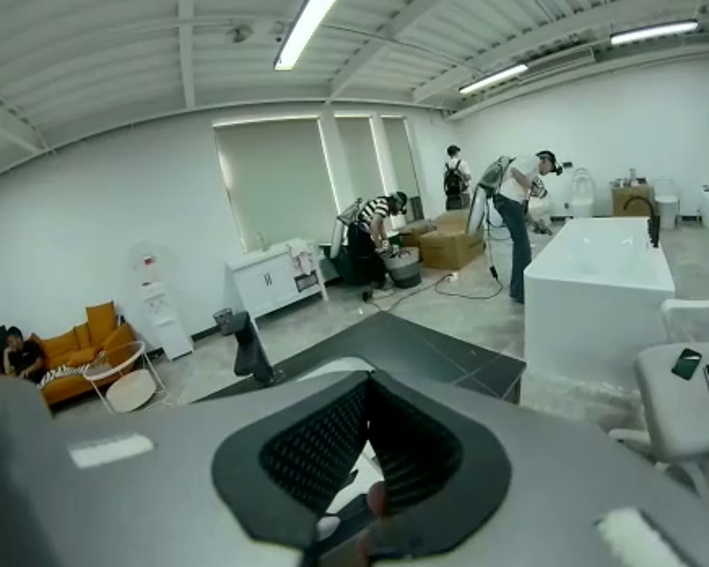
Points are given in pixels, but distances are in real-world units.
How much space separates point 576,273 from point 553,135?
12.623 feet

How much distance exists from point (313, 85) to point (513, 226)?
308.2 cm

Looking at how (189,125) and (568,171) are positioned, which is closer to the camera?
(189,125)

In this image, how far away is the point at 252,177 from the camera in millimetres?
2846

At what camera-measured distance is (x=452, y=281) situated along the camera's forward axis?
2598 millimetres

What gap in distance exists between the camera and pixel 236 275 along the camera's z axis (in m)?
2.478

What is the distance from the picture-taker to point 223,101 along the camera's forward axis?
2223 mm

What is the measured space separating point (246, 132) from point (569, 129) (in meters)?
4.933

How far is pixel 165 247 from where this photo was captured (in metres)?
2.433

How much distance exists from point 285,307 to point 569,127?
516.0 cm

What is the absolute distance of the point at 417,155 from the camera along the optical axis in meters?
4.072

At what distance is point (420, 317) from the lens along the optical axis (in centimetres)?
211.2

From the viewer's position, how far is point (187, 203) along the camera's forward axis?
2477 millimetres

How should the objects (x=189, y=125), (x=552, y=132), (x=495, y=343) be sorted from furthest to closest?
(x=552, y=132), (x=189, y=125), (x=495, y=343)

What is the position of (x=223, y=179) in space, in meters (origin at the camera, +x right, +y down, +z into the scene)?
(-1.608, -1.217, 2.632)

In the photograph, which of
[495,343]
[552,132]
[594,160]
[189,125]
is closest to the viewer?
[495,343]

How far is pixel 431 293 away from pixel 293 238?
1957mm

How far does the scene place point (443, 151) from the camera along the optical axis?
4.345 meters

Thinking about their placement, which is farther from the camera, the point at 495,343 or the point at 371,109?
the point at 371,109

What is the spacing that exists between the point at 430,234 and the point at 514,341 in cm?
187.3

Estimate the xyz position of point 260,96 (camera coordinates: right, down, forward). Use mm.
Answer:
(-1198, -2249, 2414)

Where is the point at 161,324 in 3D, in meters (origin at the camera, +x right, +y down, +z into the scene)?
(-2.056, 0.481, 2.298)

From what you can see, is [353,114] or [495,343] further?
[353,114]
